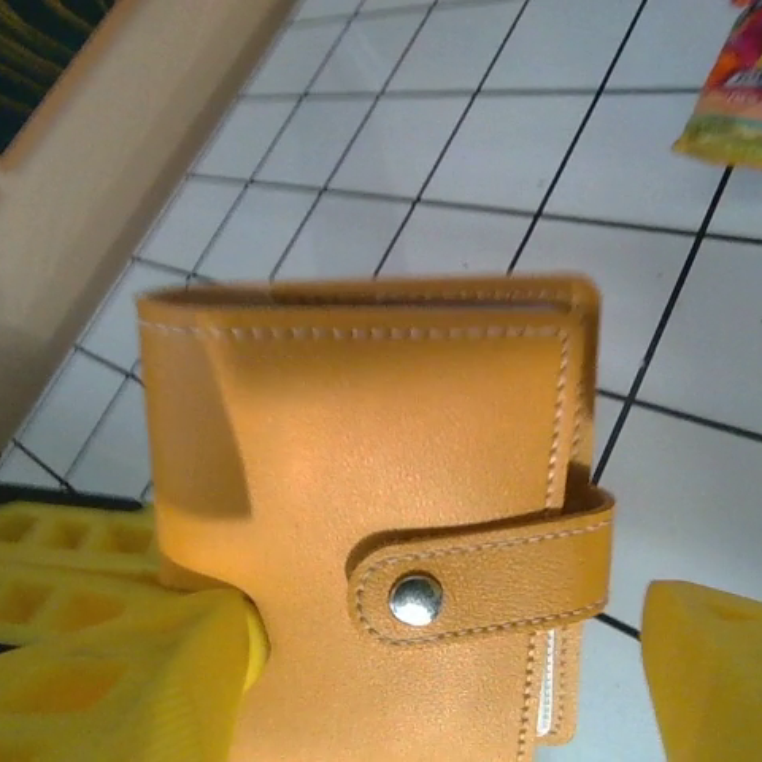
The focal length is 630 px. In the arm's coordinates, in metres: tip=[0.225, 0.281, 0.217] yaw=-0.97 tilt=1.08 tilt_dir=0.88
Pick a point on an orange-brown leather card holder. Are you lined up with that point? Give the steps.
Orange-brown leather card holder: at (372, 445)
Going straight down, the gripper lands at: (493, 639)
Gap right in the picture ≈ -0.007 m
Gap up in the picture ≈ 0.025 m
Picture right, in the arm's axes = (cos(yaw), sin(yaw)) = (cos(-0.97), sin(-0.97)) = (0.565, -0.825)
Picture up, in the arm's axes = (-sin(yaw), cos(yaw)) = (0.825, 0.565)
Move = gap right × picture right + gap up × picture up = -0.007 × (0.565, -0.825) + 0.025 × (0.825, 0.565) = (0.017, 0.020) m
Target = tip + move = (0.225, 0.281) + (0.017, 0.020) = (0.242, 0.301) m
Length of the move = √(0.017² + 0.020²) = 0.026 m
Lined up (within 0.02 m)? 0.026 ≥ 0.02, so no
